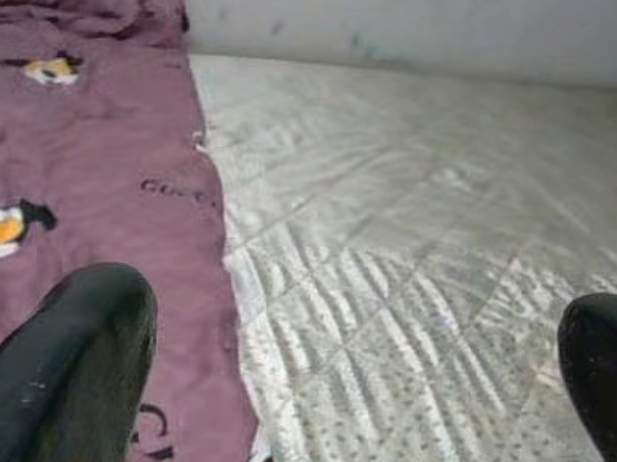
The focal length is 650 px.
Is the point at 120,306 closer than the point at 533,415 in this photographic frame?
Yes

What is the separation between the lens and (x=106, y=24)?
1213 millimetres

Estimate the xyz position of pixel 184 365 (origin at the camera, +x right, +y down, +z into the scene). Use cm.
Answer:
(-10.8, 11.7, 55.4)

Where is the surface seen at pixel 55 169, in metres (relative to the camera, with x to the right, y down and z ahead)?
(-0.316, -0.075, 0.817)

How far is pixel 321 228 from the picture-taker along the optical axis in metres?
0.852

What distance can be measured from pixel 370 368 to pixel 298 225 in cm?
26.7

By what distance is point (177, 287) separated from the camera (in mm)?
651

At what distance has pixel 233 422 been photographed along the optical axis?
0.510 meters

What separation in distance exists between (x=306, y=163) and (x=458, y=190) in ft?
0.796

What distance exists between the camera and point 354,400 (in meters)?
0.598

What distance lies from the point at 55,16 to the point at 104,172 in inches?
20.59

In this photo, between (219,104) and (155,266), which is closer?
(155,266)

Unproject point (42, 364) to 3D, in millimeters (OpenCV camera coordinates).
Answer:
(-29, 14, 69)

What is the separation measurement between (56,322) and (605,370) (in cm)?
7.2

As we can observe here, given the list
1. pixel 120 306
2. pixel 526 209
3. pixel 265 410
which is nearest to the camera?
pixel 120 306

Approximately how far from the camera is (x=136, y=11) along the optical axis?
48.09 inches

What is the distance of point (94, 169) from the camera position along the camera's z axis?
2.730 feet

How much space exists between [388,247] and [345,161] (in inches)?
9.76

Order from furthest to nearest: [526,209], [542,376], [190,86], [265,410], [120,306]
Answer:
[190,86] → [526,209] → [542,376] → [265,410] → [120,306]

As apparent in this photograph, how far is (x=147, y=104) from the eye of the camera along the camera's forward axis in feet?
3.372

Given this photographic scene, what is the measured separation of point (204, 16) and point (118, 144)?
563 mm

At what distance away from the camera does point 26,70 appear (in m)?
1.050

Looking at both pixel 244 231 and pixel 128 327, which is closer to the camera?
pixel 128 327
